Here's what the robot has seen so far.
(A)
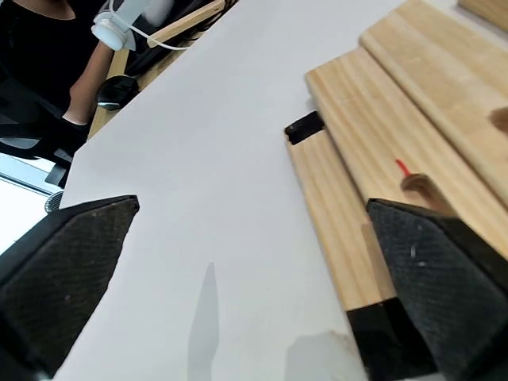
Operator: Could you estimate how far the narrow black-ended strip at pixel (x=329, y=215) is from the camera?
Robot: I'd estimate 12.2 cm.
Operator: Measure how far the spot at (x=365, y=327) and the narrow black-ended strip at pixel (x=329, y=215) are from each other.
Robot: My estimate is 5.0 cm.
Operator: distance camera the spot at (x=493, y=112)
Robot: 9.1 cm from the camera.
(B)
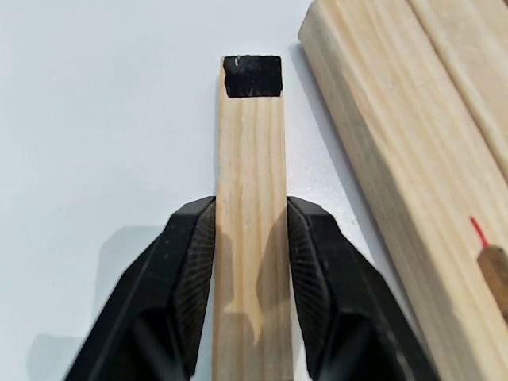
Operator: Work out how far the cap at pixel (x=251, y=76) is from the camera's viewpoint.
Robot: Its depth is about 10.5 cm.
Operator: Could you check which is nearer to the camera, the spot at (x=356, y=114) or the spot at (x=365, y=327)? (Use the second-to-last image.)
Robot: The spot at (x=365, y=327), I think.
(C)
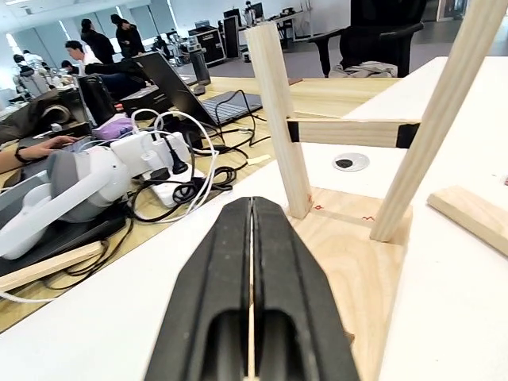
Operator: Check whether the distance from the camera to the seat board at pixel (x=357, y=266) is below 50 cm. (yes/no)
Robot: yes
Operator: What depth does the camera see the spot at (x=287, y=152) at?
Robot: About 23.7 cm from the camera.
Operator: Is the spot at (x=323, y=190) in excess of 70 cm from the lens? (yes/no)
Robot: no
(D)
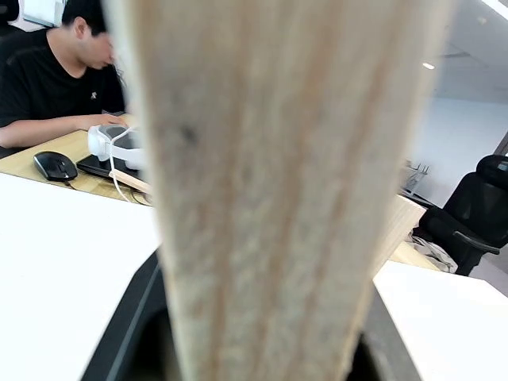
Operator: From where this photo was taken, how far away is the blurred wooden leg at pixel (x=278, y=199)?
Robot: Roughly 4.3 cm from the viewpoint.
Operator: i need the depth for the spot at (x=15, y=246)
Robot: That's 30.5 cm.
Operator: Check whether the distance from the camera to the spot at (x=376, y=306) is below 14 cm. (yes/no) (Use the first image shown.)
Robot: yes
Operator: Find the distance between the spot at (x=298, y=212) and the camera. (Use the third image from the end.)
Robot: I'd estimate 8.2 cm.
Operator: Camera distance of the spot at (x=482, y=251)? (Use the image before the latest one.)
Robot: I'd say 24.0 cm.
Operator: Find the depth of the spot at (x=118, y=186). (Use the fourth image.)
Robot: The depth is 54.0 cm.
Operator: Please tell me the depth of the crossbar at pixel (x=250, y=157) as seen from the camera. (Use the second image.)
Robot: About 9.8 cm from the camera.
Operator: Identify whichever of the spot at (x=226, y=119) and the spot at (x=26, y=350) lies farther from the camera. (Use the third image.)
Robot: That would be the spot at (x=226, y=119).
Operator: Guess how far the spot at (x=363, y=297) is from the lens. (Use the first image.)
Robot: The spot at (x=363, y=297) sits about 9.8 cm away.
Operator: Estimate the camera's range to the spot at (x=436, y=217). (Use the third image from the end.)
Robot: Roughly 8.7 cm from the viewpoint.
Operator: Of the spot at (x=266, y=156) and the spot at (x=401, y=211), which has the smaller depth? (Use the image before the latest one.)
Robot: the spot at (x=401, y=211)
